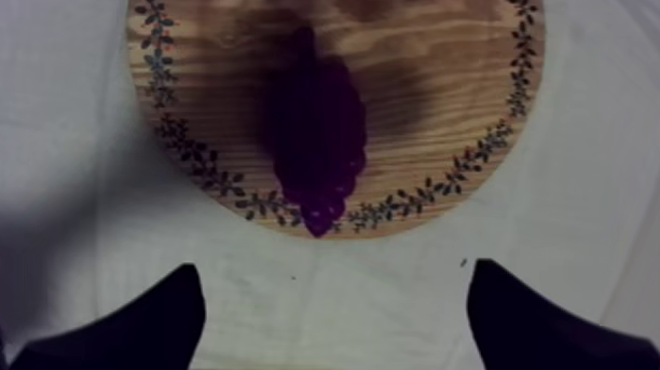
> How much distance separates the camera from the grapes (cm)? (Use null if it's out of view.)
24.6
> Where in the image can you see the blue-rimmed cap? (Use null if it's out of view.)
null
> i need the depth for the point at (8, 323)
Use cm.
28.3
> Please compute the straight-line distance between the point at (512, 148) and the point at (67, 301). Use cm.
38.7
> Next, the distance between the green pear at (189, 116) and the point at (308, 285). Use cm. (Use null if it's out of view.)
null
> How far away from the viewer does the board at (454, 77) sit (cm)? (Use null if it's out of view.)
28.5
